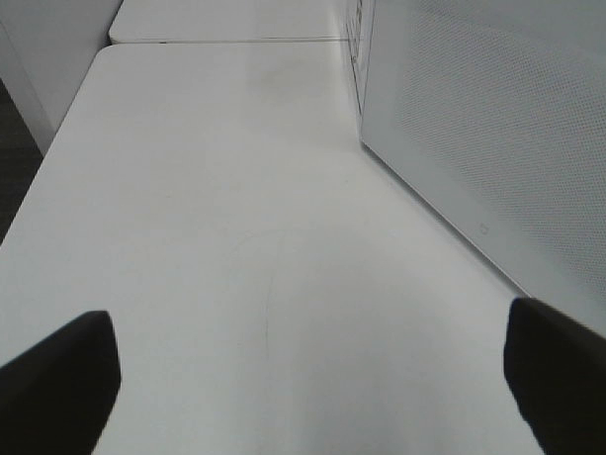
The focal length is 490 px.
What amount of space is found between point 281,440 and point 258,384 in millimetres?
44

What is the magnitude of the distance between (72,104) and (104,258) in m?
0.257

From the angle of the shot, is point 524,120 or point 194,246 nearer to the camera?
point 524,120

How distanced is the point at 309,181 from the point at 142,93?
10.40 inches

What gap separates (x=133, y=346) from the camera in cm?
39.3

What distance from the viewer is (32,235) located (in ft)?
1.536

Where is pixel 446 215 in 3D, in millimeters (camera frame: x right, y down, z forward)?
(137, -12, 467)

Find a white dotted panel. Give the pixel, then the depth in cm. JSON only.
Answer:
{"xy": [506, 122], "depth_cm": 35.5}

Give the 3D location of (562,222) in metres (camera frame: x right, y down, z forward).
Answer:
(0.183, -0.004, 0.346)

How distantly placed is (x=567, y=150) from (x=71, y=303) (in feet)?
1.308

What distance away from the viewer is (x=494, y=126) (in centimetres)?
36.6

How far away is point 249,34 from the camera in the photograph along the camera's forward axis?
0.706m

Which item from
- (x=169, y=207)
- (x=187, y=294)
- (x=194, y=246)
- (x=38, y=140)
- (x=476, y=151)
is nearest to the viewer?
(x=476, y=151)

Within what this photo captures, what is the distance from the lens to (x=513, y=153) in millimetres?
361

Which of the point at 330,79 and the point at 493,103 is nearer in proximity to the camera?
the point at 493,103

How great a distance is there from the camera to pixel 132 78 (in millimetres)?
637

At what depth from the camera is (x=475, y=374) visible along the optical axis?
1.228 ft

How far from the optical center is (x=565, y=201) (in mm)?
337
